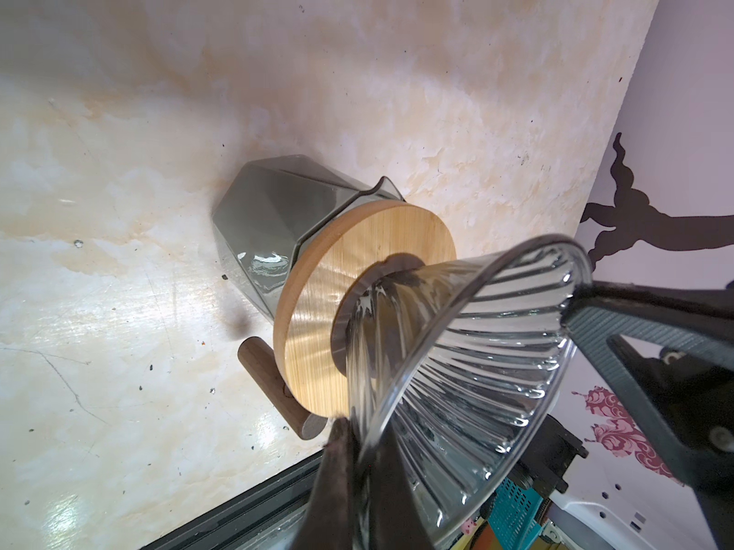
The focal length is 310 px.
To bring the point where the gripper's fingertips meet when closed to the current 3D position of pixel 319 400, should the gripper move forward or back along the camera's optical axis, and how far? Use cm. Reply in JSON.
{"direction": "forward", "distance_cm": 4.0}

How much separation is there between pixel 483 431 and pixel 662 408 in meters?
0.067

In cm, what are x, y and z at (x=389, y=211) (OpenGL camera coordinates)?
(0.9, 2.5, -12.6)

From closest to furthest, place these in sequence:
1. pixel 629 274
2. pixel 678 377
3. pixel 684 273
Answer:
pixel 678 377 < pixel 684 273 < pixel 629 274

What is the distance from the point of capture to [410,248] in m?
0.140

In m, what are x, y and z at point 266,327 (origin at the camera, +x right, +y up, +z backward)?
(-0.077, -0.037, -0.233)

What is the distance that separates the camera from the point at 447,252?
0.517ft

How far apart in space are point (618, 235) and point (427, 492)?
0.648 m

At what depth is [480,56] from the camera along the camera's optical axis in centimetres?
26.8

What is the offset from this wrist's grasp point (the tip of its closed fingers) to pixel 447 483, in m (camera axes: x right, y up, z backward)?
(0.038, -0.035, -0.039)

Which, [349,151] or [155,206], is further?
[349,151]

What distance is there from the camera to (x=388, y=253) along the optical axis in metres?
0.132

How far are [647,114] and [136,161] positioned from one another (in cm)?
72.4

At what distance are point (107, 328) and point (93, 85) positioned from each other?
0.380 feet

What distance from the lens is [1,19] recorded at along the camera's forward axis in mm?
108

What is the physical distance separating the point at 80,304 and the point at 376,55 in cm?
22.7

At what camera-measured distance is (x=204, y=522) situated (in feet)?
0.870

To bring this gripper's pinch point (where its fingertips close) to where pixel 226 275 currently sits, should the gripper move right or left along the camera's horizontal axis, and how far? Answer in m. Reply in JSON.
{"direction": "left", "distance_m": 0.088}

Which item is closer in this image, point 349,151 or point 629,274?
point 349,151

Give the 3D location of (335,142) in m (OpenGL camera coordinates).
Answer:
(-0.022, 0.088, -0.212)

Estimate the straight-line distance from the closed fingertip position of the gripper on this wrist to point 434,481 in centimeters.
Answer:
5.9

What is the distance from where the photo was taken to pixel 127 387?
0.186m

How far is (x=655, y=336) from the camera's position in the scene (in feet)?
0.361

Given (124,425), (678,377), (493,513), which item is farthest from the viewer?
(493,513)

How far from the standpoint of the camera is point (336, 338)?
5.12 inches

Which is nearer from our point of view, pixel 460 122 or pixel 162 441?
pixel 162 441

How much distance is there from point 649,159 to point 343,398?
0.666 m
